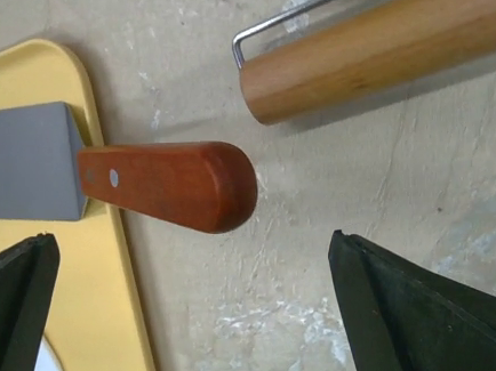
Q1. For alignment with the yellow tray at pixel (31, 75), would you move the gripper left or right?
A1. left

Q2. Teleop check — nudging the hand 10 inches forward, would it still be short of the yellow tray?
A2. no

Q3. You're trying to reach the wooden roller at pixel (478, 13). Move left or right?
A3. right

